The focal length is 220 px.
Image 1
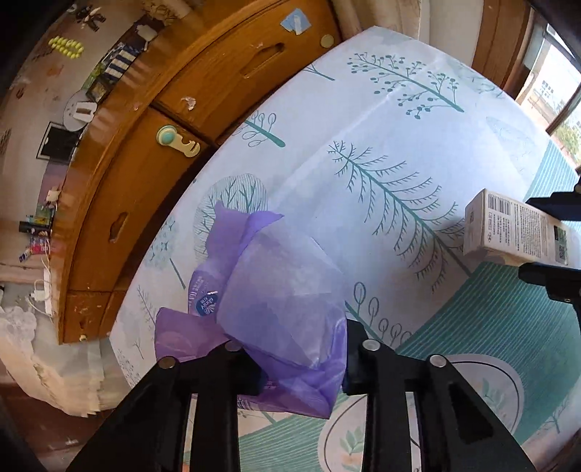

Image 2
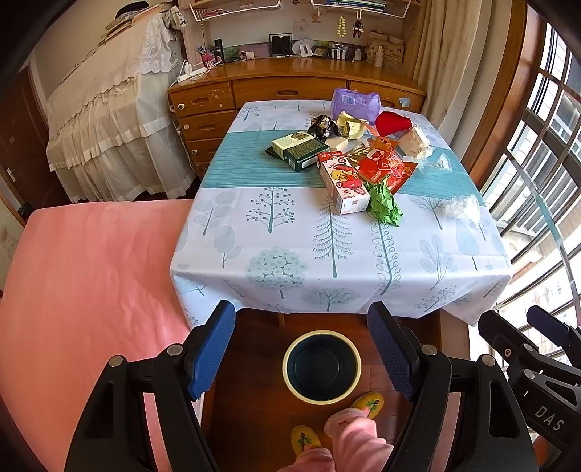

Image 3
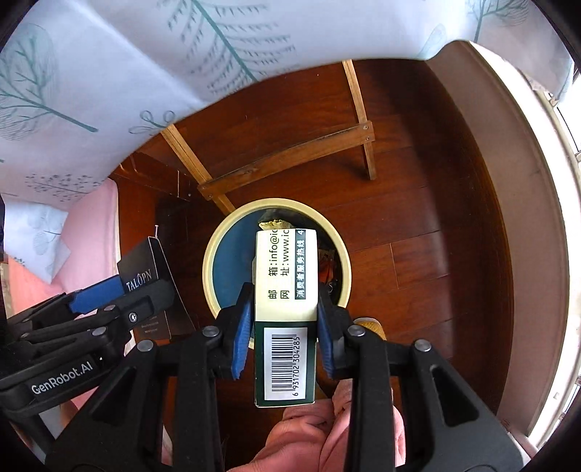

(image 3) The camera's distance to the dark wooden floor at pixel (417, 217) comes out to 510 mm.
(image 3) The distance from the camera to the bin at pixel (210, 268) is 359 mm.
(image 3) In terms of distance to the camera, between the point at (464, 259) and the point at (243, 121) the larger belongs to the point at (243, 121).
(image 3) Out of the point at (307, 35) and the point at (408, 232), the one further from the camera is the point at (408, 232).
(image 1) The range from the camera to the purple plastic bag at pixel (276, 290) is 79 mm.
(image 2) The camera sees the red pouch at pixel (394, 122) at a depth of 426 mm.
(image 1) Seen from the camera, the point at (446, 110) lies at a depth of 136 mm.
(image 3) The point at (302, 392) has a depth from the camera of 86 mm.
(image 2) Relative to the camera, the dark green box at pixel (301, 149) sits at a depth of 421 mm.
